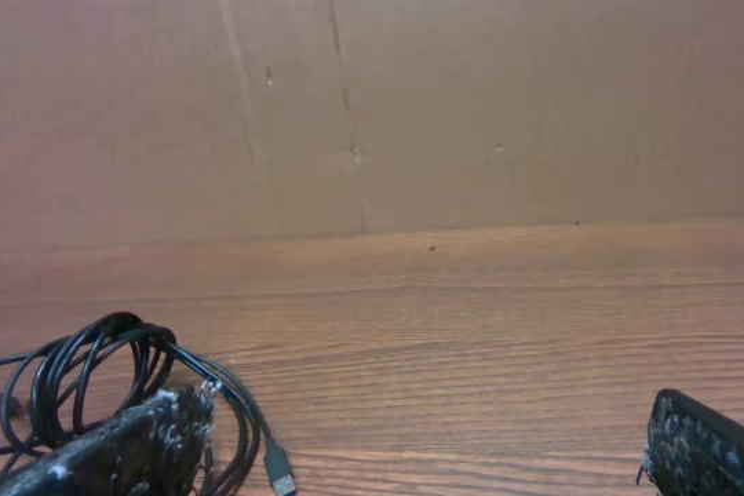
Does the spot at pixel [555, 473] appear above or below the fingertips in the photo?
below
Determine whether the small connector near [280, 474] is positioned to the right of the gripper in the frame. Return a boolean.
false
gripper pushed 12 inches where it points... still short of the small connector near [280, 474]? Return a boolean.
false
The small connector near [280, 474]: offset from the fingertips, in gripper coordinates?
left 4.0 inches / down 7.4 inches / forward 5.2 inches
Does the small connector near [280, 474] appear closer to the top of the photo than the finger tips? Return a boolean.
false
